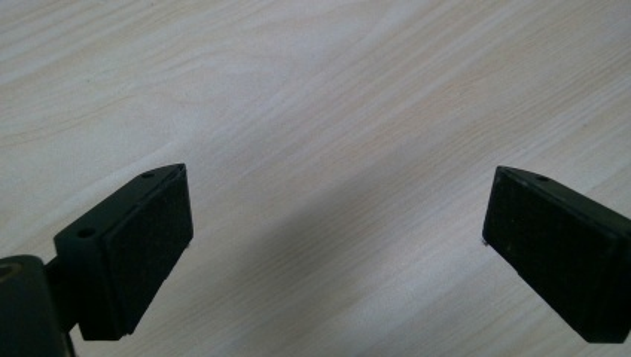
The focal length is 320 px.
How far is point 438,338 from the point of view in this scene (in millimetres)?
141

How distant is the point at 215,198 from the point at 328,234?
0.173ft

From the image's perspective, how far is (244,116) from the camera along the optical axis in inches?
5.89

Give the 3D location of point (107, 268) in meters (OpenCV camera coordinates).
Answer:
(-0.040, 0.017, 0.061)

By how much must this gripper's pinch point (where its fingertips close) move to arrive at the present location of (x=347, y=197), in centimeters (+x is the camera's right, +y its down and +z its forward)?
(0.5, 0.6, 3.6)

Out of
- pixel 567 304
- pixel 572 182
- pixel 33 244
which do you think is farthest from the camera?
pixel 572 182

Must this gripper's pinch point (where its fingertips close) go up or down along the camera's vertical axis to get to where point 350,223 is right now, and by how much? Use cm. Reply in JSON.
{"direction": "down", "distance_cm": 1.8}

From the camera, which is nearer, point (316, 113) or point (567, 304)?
point (567, 304)

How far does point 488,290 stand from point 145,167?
0.540ft

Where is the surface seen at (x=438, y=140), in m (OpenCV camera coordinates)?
(0.059, -0.018, 0.154)

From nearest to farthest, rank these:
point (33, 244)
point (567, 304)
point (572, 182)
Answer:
point (567, 304) → point (33, 244) → point (572, 182)

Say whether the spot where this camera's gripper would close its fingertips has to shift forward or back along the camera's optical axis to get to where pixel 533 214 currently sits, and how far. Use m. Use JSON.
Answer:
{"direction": "back", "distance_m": 0.034}

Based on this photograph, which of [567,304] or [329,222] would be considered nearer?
[567,304]

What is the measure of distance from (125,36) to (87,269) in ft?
0.433

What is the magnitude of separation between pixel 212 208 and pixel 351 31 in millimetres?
108

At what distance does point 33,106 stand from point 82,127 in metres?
0.024

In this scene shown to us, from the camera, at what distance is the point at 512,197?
0.277 feet

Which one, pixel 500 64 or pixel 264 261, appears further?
pixel 500 64

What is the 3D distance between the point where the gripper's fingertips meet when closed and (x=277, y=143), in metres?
0.050

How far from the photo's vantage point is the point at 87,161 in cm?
14.2

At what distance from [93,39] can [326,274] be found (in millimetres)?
153

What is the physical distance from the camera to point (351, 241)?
0.475 feet

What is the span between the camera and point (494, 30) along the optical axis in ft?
0.539

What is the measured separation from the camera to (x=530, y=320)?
0.476 feet

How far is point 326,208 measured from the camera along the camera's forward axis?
146 mm

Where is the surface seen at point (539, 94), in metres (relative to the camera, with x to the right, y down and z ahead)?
(0.112, -0.042, 0.161)

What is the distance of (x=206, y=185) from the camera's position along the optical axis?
0.473 feet
